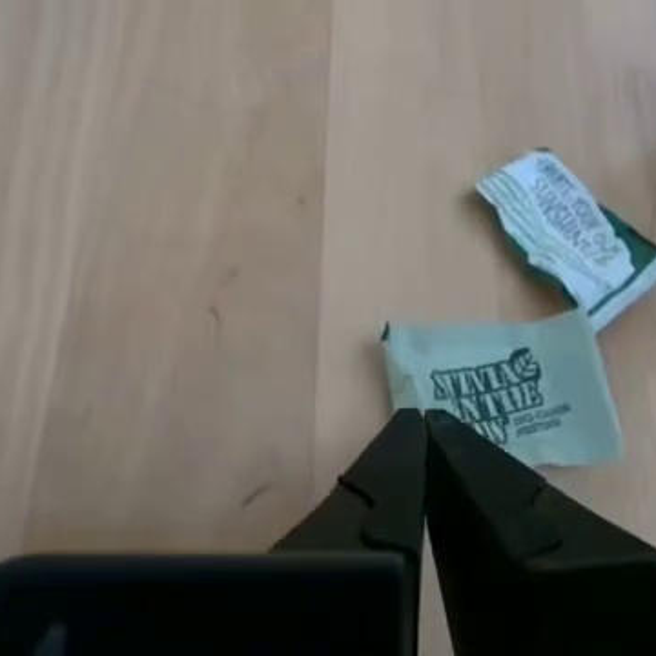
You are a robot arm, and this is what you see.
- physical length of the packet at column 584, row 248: 4.9 cm
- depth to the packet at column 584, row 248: 15.6 cm
